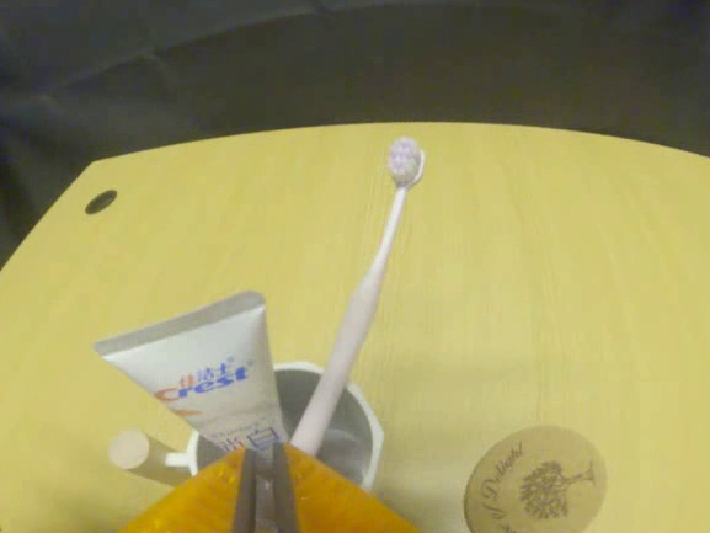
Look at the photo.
Straight-line distance, the desk at <586, 281> to the round wooden coaster at <534, 490>: 7.6 inches.
Depth-wise, the surface at <65, 395> exceeds the wooden handle at <137, 452> by 4.9 inches.
The actual distance between the wooden handle at <137, 452> and the surface at <603, 368> is close to 11.6 inches.
